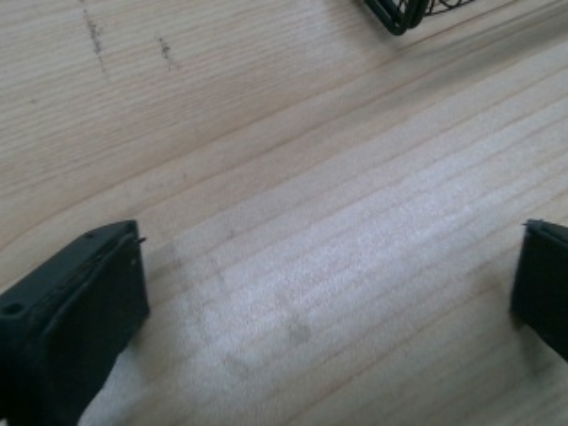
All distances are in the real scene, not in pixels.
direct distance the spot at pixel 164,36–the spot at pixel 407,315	12.1 centimetres
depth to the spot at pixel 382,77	12.7 centimetres
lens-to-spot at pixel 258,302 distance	9.9 centimetres
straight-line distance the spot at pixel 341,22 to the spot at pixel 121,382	13.2 centimetres
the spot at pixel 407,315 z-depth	9.7 centimetres
